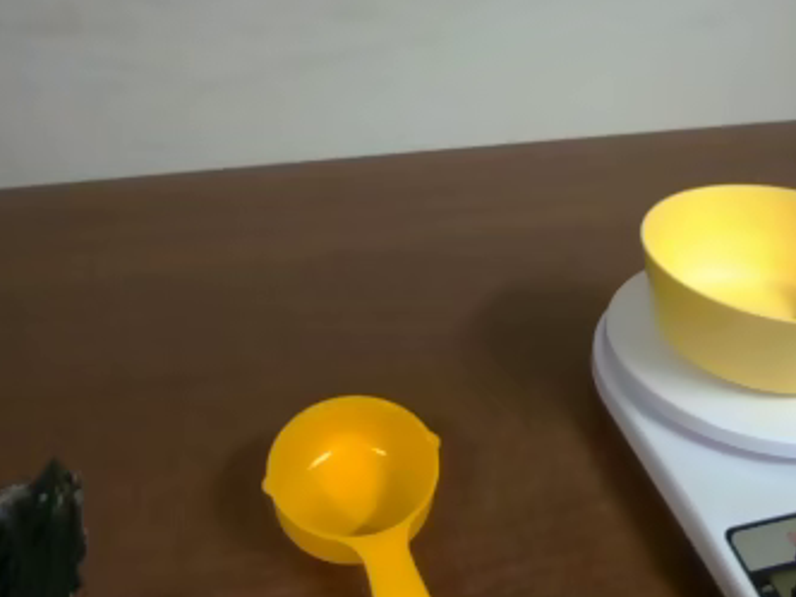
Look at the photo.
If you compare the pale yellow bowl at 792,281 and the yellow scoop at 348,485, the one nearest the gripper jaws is the yellow scoop.
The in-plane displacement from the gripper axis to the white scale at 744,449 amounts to 0.115 m to the right and 0.135 m down.
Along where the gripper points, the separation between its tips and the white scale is 0.172 m.
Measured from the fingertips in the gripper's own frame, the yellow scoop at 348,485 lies 0.043 m to the left, 0.151 m down and 0.170 m forward.
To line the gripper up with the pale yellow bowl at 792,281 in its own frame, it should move 0.167 m to the right and 0.111 m down.
